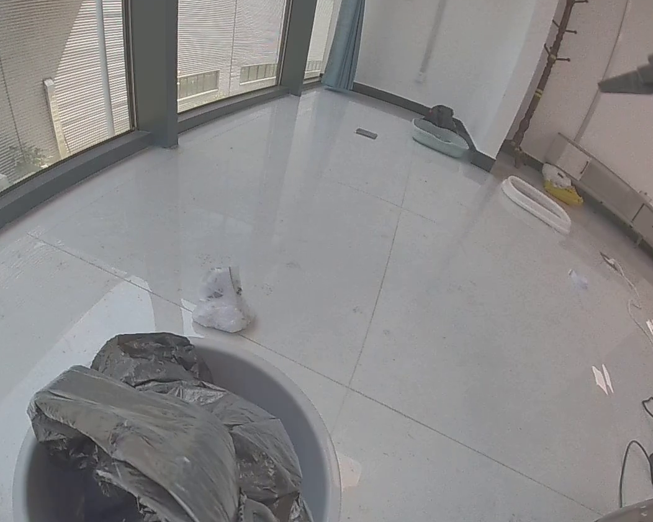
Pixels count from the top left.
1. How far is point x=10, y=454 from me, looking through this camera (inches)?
9.7 in
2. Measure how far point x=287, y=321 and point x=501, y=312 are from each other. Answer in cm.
61.0 cm
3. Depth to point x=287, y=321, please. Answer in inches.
24.0 in
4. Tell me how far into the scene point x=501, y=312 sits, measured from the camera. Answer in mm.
866 mm
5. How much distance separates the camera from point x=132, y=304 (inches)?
20.8 in
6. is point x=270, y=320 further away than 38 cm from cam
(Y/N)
Y
